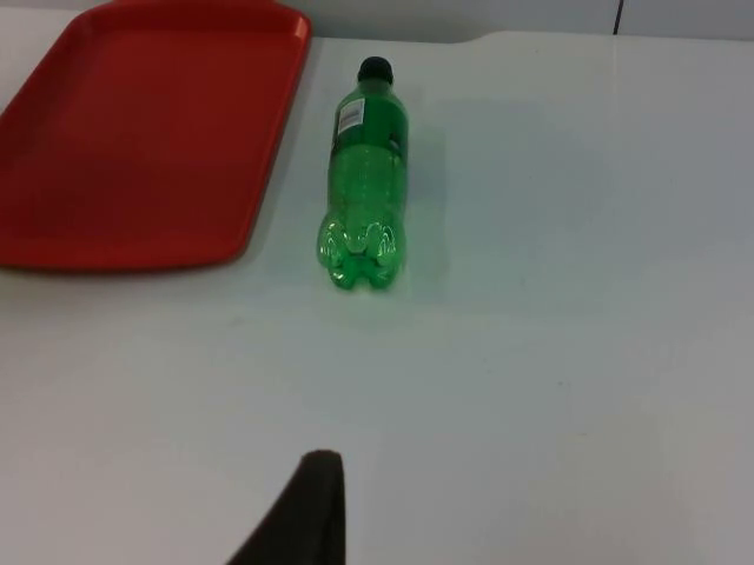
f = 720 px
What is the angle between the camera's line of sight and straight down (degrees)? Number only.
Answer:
42
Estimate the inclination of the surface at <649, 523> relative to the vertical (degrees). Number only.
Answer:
90
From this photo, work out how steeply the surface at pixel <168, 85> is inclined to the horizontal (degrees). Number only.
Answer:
0
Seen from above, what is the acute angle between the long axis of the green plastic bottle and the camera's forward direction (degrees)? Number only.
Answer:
7
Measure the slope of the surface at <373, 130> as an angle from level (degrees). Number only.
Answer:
15
